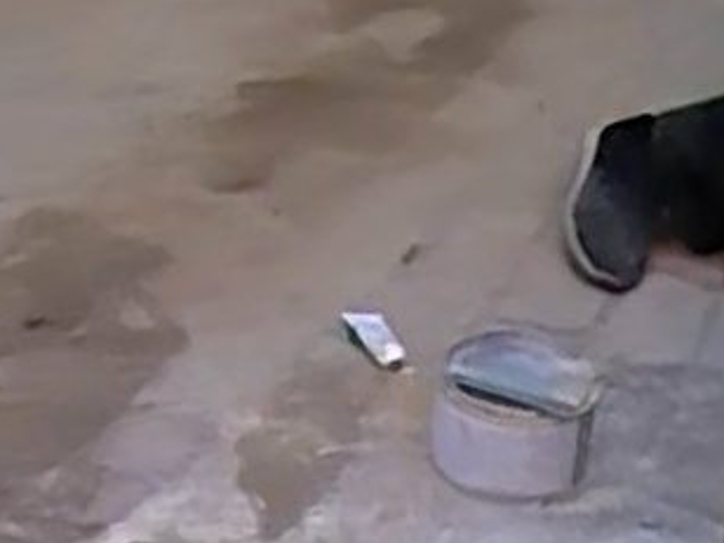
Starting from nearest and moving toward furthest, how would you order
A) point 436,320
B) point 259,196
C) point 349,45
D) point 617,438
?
1. point 617,438
2. point 436,320
3. point 259,196
4. point 349,45

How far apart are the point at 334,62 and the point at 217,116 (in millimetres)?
225

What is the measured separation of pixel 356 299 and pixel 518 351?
0.33m

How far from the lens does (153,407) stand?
1.56 meters

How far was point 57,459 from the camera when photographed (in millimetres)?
1493

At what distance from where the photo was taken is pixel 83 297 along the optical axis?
1.74 m

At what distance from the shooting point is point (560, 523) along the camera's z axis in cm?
146.8

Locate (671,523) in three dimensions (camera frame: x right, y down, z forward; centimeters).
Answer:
(28.5, 23.2, 148.6)

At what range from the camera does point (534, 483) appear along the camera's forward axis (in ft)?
4.84

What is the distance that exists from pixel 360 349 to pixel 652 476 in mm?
338

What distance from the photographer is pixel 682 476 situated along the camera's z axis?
154.6 cm

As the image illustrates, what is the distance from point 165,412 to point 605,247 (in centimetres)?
53.9

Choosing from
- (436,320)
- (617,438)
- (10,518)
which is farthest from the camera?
(436,320)

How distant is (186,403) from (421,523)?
0.27 metres

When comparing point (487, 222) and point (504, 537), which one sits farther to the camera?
point (487, 222)

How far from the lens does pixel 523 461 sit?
147.1 cm

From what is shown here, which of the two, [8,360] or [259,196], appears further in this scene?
[259,196]

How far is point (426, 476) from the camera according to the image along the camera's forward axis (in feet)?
4.93

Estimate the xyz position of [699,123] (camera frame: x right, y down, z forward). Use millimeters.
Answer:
(374, -165, 1774)

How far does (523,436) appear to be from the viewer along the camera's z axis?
1467 millimetres

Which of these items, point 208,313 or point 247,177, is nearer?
point 208,313

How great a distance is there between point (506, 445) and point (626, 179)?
1.515 feet

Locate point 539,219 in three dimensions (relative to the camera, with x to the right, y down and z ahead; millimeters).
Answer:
(203, -60, 1825)
